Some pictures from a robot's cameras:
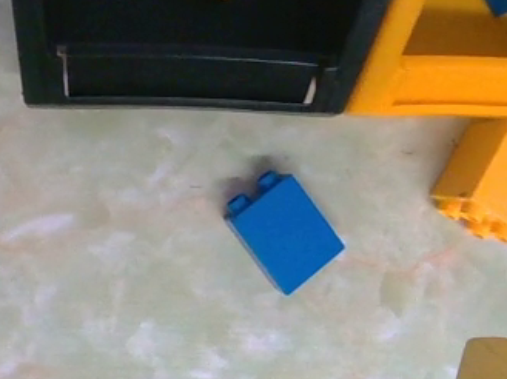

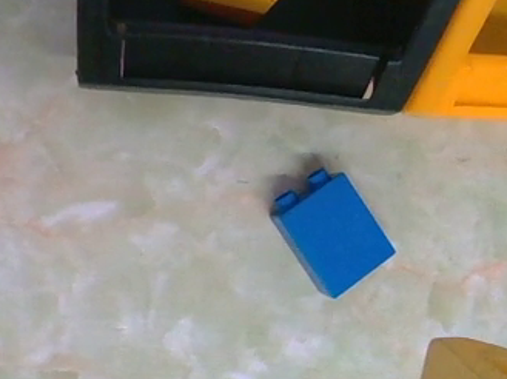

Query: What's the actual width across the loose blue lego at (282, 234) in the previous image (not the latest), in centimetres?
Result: 3.3 centimeters
